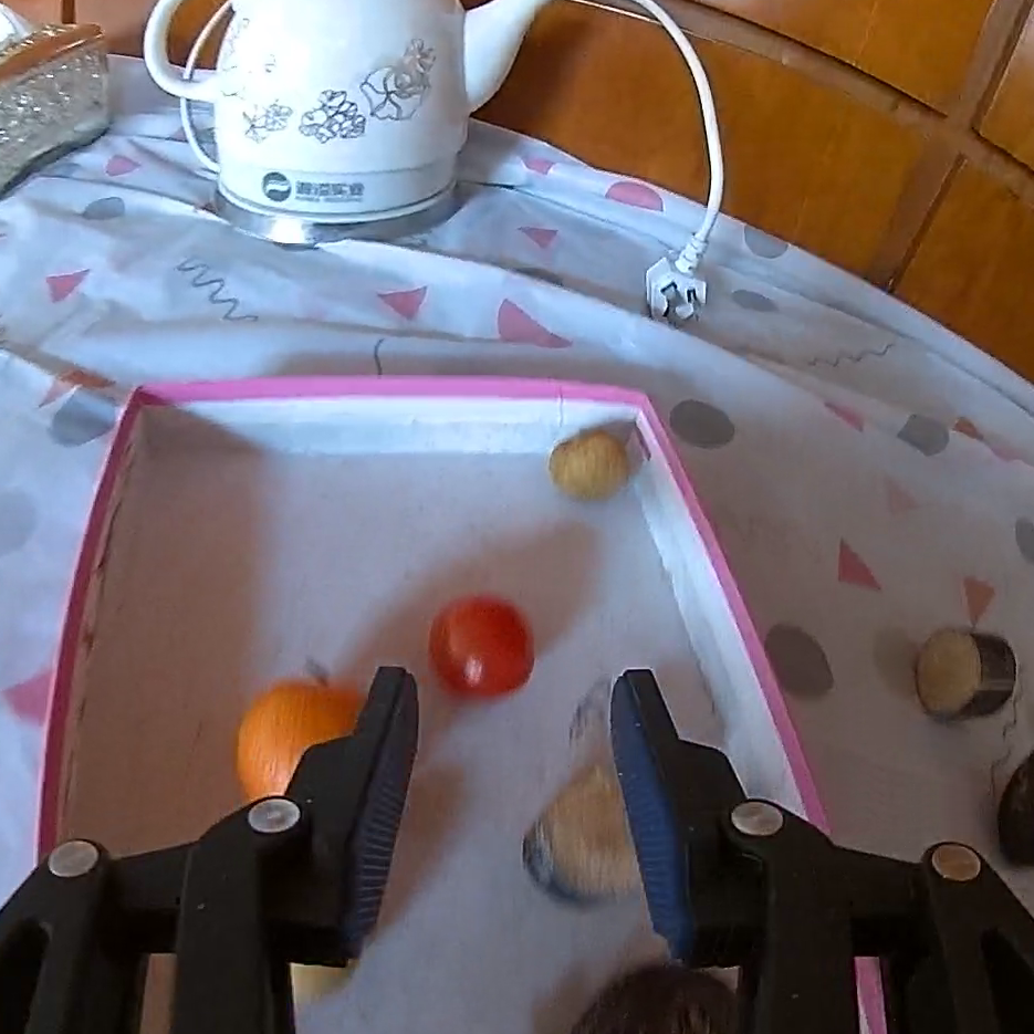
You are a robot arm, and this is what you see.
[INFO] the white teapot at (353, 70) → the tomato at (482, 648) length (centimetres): 27.9
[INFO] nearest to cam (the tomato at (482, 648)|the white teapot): tomato
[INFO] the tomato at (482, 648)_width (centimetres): 2.8
